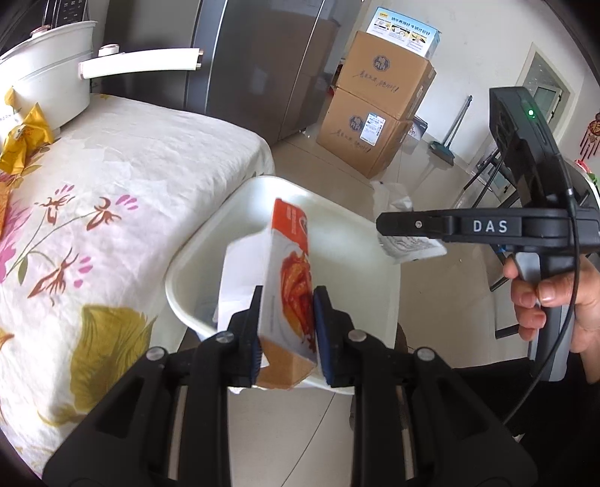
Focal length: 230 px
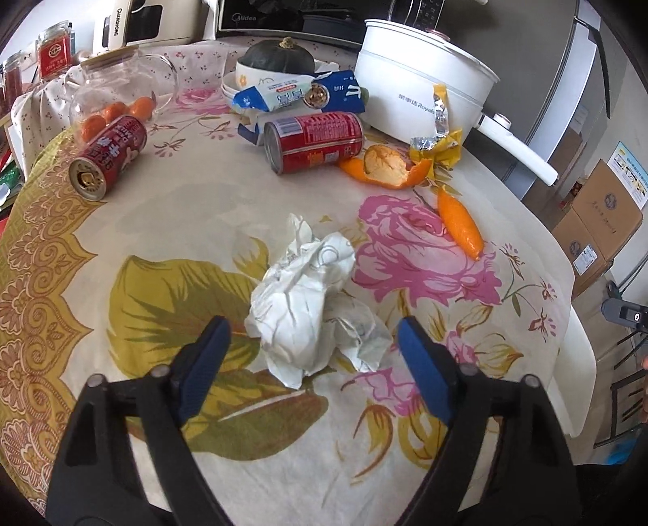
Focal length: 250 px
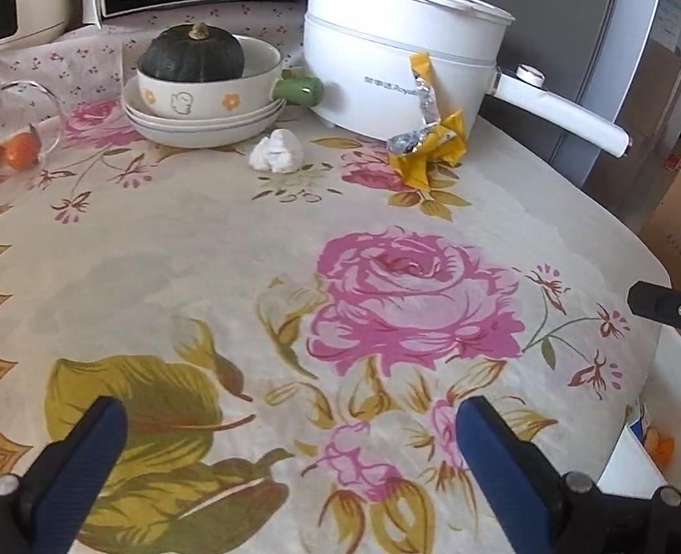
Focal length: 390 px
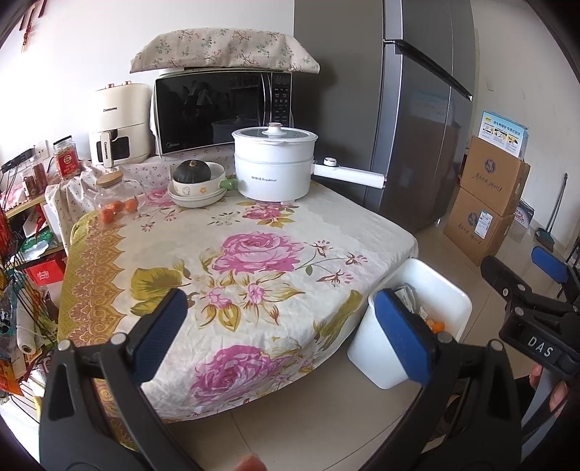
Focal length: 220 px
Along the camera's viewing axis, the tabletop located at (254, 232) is 19.0 inches out.
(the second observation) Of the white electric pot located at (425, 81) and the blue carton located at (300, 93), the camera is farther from the white electric pot.
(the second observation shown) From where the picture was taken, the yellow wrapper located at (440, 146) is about 9.9 inches away.
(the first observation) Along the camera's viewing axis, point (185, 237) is 6.8 inches out.
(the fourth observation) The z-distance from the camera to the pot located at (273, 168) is 20.6 inches.
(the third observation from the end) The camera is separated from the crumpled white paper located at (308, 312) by 4.0 inches.
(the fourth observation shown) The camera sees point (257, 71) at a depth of 22.6 inches.
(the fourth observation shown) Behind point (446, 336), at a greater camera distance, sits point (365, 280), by 11.9 inches.
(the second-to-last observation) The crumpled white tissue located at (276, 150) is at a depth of 12.0 inches.
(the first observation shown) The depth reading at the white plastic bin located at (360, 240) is 12.5 inches.
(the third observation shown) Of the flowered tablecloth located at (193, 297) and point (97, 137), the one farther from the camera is point (97, 137).
